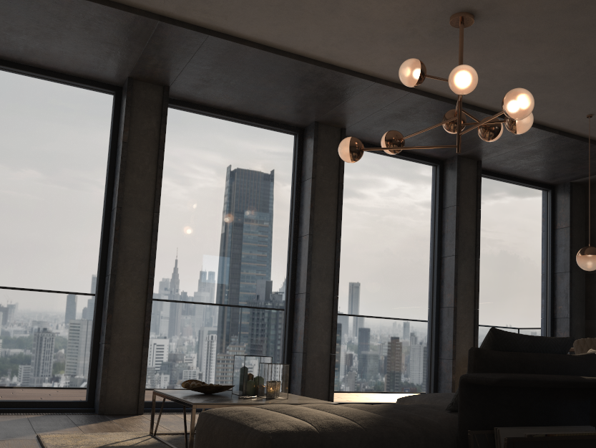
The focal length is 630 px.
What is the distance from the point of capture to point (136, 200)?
5.80 meters

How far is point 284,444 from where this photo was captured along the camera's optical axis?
226 centimetres

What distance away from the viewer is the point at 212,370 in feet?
20.1

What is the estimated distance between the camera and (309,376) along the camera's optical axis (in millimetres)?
6275

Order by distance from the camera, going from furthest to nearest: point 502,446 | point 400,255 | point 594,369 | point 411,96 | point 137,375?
point 400,255, point 411,96, point 137,375, point 594,369, point 502,446

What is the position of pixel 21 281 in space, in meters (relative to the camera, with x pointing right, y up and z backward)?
(-2.38, -0.50, -5.52)

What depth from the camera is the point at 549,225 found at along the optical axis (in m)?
8.45

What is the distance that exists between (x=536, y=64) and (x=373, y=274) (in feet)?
9.40

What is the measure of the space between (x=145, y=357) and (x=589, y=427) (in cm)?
392

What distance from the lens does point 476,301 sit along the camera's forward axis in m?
7.33

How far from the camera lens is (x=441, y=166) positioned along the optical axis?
7.72 m

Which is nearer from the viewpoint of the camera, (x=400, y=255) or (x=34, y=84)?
(x=34, y=84)

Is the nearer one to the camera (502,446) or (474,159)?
(502,446)

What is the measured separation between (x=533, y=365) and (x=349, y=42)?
3183mm

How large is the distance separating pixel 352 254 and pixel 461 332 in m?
1.59

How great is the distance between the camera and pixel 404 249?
7.35 m

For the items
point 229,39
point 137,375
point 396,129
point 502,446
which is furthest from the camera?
point 396,129

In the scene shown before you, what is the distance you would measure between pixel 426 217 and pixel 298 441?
219 inches

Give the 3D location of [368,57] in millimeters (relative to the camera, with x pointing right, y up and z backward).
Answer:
(589, 1368, -5339)

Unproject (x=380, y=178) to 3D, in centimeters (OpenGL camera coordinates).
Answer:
(96, 53, -735)

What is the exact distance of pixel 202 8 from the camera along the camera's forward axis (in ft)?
15.6

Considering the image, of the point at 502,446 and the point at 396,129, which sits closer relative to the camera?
the point at 502,446

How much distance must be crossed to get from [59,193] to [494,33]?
391 centimetres
